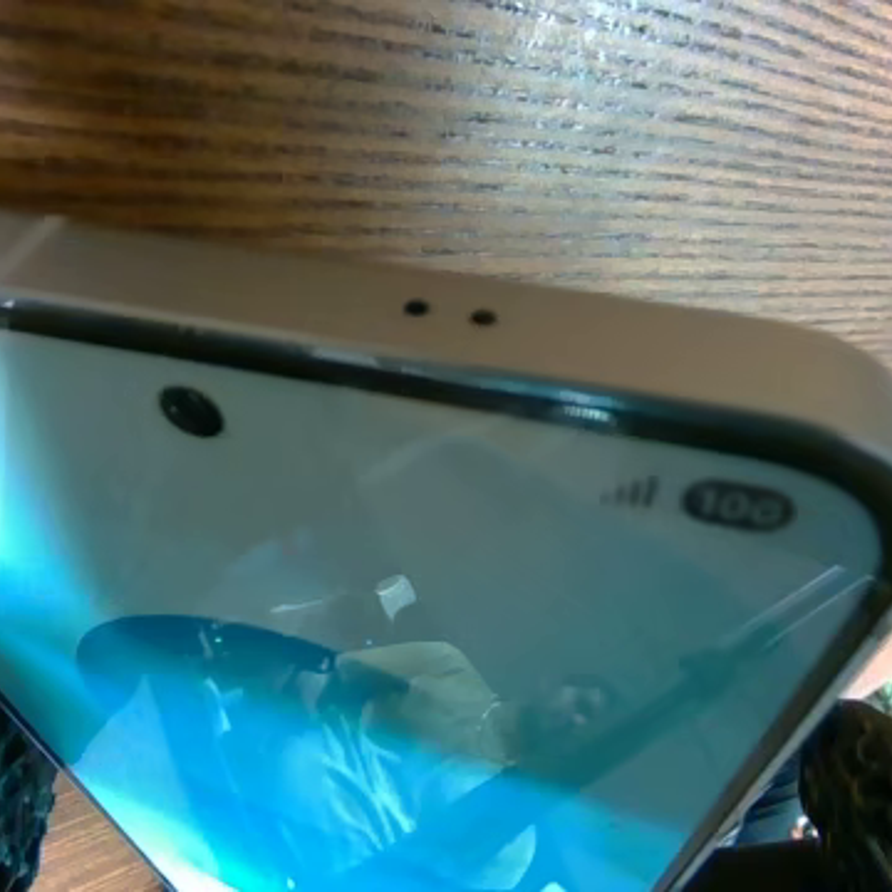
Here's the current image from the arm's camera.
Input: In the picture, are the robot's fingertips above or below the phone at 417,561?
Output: below
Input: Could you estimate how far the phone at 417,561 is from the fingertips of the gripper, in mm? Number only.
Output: 50
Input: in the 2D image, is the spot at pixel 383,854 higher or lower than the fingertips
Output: lower
